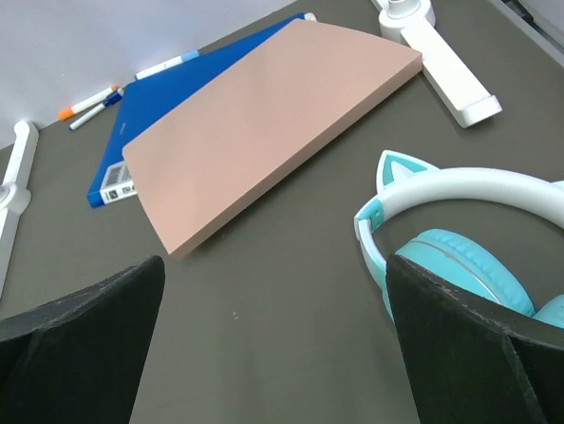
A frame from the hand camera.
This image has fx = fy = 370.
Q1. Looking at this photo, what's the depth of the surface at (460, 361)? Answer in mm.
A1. 89 millimeters

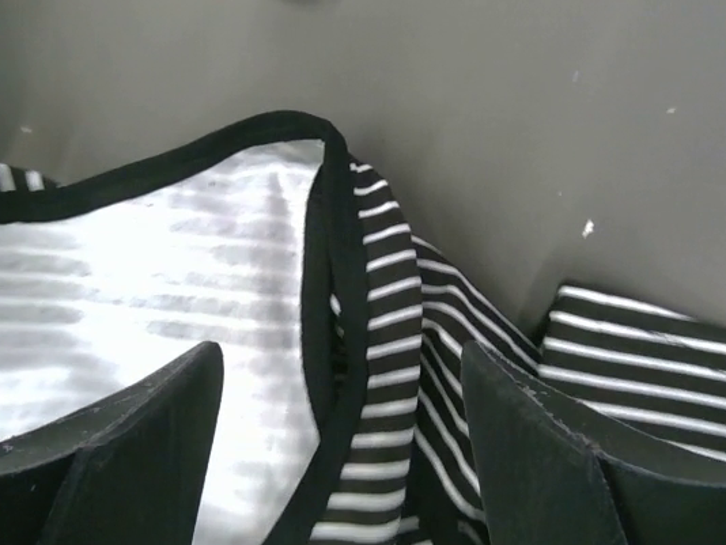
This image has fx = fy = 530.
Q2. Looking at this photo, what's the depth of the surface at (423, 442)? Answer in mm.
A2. 180 millimeters

